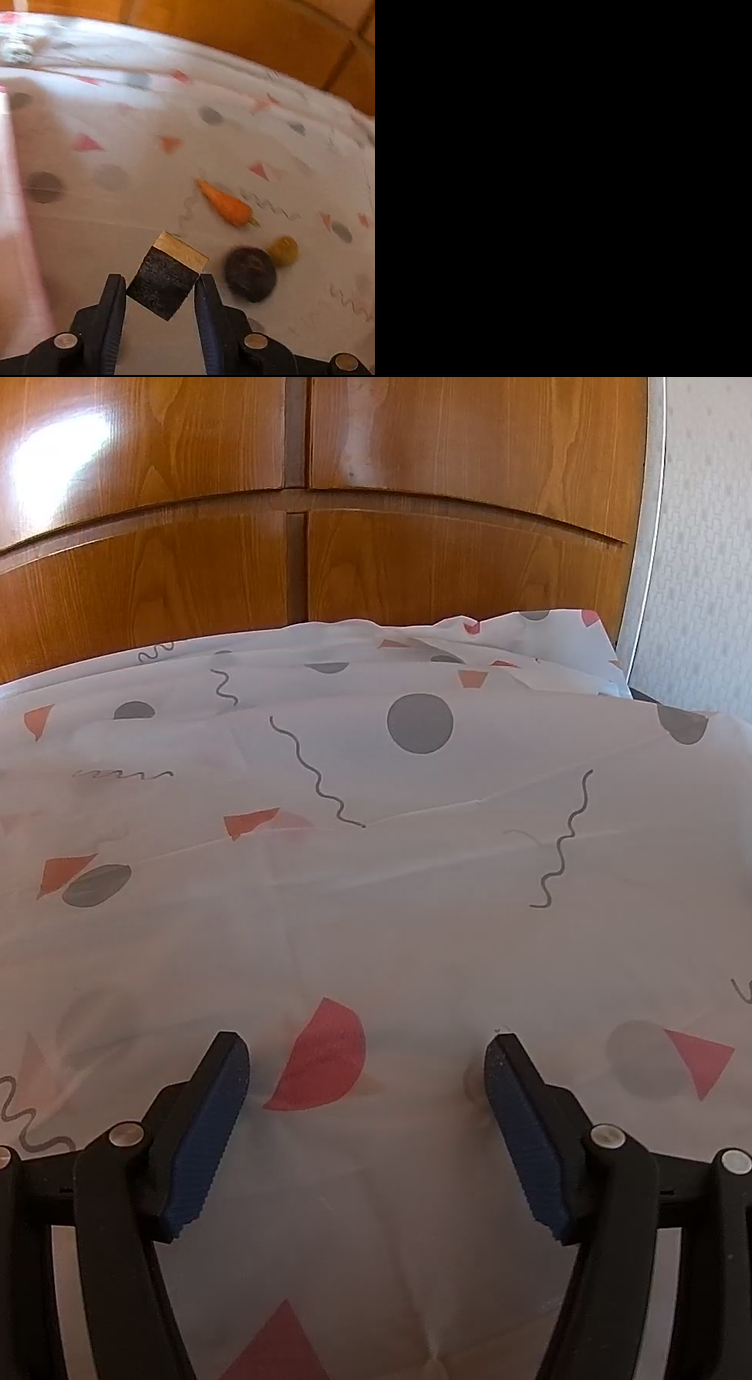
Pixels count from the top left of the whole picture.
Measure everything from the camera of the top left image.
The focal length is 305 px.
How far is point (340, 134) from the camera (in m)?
0.399
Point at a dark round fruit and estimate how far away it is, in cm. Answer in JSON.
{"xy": [250, 273], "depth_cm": 20.2}
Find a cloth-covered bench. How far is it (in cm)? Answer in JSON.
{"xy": [140, 175], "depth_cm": 25.7}
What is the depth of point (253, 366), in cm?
6.9
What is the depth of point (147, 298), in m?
0.114
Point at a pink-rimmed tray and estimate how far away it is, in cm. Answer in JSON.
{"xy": [14, 175], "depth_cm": 18.1}
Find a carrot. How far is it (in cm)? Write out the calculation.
Location: (225, 203)
Edges: (196, 186), (250, 222)
Span in pixels = sqrt((250 - 196)**2 + (222 - 186)**2) = 65 px
Physical span ~ 5.7 cm
Depth = focal length * physical span / span in pixels = 305 * 5.7 / 65 = 26.7 cm
